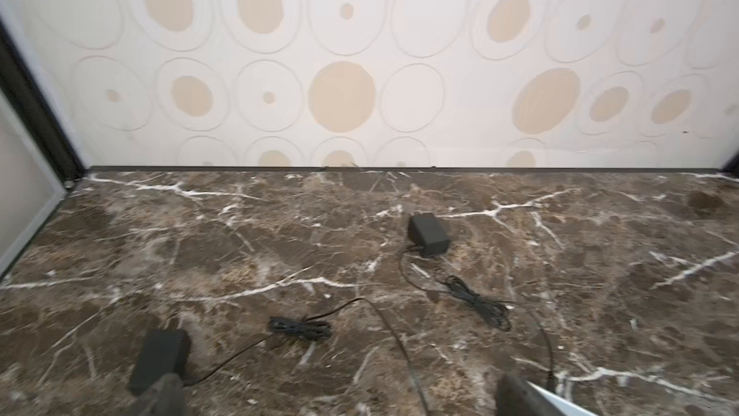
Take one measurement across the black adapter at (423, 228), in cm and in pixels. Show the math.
Real size ~ 5.6 cm
Edge pixels: (415, 214), (438, 254)
Apparent size = sqrt((438 - 415)**2 + (254 - 214)**2) = 46 px
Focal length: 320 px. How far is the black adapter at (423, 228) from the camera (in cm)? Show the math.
Distance from the camera = focal length * real size / apparent size = 320 * 5.6 / 46 = 39.0 cm
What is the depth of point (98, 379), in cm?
29.0
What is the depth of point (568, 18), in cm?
44.4
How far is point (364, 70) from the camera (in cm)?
47.2
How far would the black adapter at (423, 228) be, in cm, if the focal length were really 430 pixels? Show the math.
Distance from the camera = focal length * real size / apparent size = 430 * 5.6 / 46 = 52.3 cm
